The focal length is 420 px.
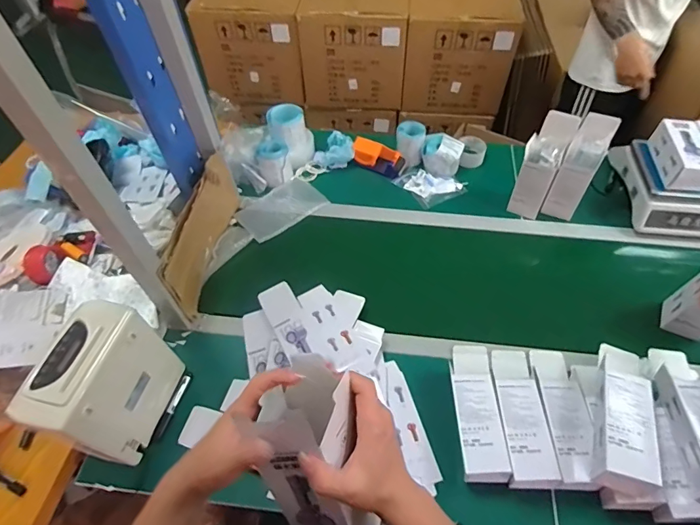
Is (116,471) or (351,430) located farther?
(116,471)

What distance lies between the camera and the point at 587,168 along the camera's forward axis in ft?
3.046

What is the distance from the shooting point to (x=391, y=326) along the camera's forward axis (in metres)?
0.850

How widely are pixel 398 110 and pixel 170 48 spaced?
1.076m

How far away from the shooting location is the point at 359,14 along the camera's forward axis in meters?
1.456

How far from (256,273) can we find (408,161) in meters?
0.524

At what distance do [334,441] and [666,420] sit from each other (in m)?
0.615

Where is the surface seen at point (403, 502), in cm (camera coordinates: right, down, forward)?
(5.2, 23.3, 41.1)

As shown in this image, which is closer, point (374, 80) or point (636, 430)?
point (636, 430)

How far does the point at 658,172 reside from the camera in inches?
37.78

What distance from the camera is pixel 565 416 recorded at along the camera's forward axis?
0.699 meters

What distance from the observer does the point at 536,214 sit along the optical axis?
1.046 m

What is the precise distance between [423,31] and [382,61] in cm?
17.9

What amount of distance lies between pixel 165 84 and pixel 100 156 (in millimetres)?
323

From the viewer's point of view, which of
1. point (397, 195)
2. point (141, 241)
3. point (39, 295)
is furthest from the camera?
point (397, 195)

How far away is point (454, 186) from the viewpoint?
1.111 m

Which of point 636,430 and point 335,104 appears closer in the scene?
point 636,430

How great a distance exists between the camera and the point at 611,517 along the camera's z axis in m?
0.690

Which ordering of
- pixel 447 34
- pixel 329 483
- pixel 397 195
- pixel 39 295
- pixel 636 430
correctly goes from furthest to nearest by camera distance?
pixel 447 34
pixel 397 195
pixel 39 295
pixel 636 430
pixel 329 483

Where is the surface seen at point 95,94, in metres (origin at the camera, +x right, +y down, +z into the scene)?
(-1.063, -0.701, 1.806)

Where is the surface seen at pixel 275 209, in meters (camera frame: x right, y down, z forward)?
(-0.188, -0.135, 1.088)

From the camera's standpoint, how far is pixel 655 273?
1173mm

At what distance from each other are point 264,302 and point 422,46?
3.657ft
